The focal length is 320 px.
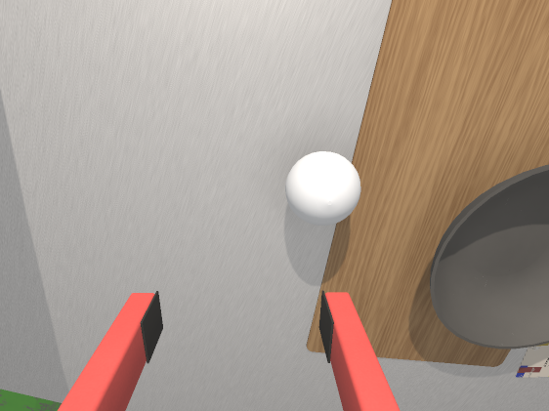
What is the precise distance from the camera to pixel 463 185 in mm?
286

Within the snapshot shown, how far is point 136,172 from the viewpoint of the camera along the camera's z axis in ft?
0.878

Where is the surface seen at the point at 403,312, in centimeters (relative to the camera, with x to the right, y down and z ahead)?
(13.5, 11.3, 34.0)

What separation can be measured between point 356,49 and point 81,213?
264 millimetres

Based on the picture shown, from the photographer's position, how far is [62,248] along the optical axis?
0.960 feet

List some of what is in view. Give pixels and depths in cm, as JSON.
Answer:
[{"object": "ball", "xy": [322, 188], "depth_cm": 22.1}, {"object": "bowl", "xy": [510, 263], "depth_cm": 31.6}, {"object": "card", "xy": [547, 358], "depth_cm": 37.8}]

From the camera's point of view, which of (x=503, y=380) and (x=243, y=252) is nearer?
(x=243, y=252)

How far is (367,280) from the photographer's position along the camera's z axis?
1.054 feet

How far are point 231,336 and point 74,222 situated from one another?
195mm

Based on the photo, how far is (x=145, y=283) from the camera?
0.313m

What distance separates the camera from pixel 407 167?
0.906ft

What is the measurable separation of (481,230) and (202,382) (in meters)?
0.337

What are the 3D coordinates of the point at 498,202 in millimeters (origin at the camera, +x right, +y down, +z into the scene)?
(194, -2, 288)

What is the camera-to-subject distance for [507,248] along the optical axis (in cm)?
30.9

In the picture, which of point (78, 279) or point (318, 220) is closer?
point (318, 220)

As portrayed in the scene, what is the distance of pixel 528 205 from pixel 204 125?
28.8 cm

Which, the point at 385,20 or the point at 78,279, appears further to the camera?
the point at 78,279

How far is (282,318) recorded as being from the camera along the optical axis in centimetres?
33.8
